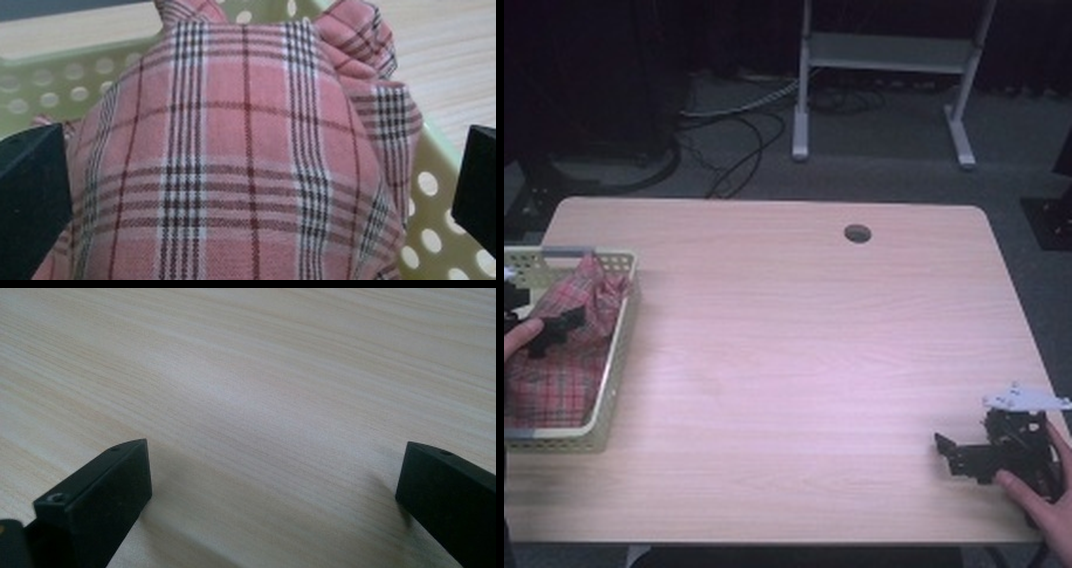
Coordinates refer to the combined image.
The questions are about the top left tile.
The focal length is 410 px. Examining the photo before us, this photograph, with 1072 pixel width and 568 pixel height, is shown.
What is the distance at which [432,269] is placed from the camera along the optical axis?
15.6cm

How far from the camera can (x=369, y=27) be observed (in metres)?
0.153

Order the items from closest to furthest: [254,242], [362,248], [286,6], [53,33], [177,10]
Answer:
[254,242] → [362,248] → [177,10] → [286,6] → [53,33]

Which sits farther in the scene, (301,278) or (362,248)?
(362,248)

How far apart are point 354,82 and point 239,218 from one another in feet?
0.216

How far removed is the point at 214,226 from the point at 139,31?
0.748 ft

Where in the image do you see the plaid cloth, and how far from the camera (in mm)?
(241, 197), 96 mm

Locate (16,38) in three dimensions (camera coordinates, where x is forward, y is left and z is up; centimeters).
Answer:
(26.3, 15.6, 6.8)

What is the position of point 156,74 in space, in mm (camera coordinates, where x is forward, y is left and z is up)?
(113, 26, 18)

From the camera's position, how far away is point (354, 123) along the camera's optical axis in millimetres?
120

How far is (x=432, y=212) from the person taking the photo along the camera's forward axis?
0.152 meters

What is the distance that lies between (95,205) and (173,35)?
0.053 metres

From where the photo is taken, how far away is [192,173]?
9.8 centimetres

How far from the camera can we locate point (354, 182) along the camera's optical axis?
0.112 m

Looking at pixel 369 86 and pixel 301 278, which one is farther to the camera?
pixel 369 86

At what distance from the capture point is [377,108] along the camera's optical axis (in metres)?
0.133

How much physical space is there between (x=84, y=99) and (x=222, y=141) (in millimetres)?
132

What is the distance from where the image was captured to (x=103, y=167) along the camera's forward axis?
10.6 cm
